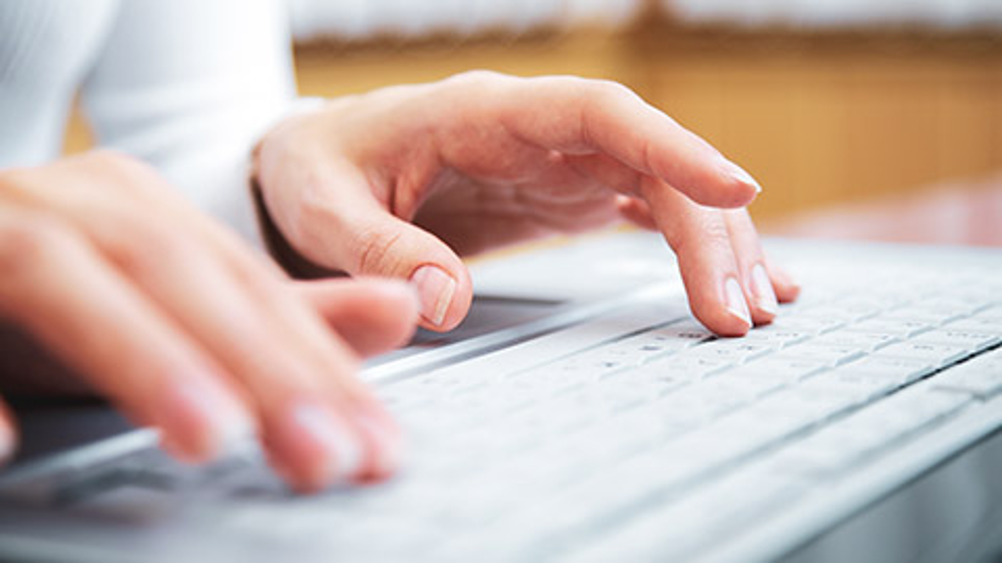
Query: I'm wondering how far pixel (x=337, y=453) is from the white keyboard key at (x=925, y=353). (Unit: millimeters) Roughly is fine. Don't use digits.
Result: One hundred sixty-two millimetres
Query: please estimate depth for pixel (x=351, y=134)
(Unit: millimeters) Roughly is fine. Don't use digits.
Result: Five hundred seventy millimetres
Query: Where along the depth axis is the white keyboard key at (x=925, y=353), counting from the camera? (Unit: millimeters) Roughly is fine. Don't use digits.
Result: Four hundred twelve millimetres
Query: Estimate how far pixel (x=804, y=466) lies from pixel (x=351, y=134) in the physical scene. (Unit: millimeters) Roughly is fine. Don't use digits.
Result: Two hundred seventy-eight millimetres
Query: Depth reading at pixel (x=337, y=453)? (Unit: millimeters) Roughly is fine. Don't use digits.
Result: Three hundred fifteen millimetres
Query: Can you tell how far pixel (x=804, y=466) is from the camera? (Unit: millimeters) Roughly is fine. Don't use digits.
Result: Three hundred twenty-six millimetres
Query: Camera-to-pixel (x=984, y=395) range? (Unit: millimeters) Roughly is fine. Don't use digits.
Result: Three hundred seventy-five millimetres
